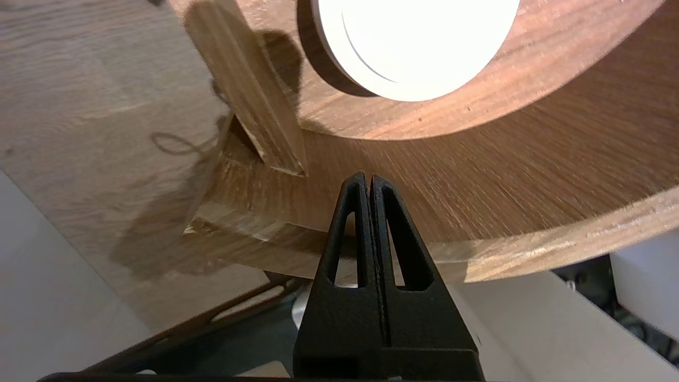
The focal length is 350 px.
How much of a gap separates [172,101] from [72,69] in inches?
6.81

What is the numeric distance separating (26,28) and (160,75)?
0.668ft

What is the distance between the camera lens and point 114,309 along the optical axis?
2.897 feet

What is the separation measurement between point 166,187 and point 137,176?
6.2 centimetres

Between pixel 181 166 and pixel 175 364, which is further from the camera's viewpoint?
pixel 181 166

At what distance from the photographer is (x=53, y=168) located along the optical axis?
72.5 centimetres

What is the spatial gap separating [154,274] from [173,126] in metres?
0.398

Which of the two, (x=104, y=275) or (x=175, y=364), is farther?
(x=104, y=275)

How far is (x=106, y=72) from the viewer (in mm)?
655

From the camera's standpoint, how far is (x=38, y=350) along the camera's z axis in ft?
2.229

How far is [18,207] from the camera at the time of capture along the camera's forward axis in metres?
0.729

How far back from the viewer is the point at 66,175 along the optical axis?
2.416 ft

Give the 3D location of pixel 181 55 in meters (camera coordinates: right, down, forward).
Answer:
(-0.299, -0.263, 0.662)

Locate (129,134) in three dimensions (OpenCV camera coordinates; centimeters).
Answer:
(-43.0, -12.3, 71.5)

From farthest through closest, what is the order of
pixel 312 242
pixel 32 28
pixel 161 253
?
1. pixel 161 253
2. pixel 32 28
3. pixel 312 242

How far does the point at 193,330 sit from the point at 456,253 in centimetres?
21.5

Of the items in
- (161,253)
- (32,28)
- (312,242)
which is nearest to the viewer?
(312,242)

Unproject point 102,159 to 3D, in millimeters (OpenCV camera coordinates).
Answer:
(-496, -73, 731)

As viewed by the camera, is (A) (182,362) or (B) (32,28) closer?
(A) (182,362)

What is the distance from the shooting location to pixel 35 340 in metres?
0.678

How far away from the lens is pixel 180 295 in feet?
3.028

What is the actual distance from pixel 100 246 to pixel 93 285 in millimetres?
104

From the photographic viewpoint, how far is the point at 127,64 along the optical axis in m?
0.654
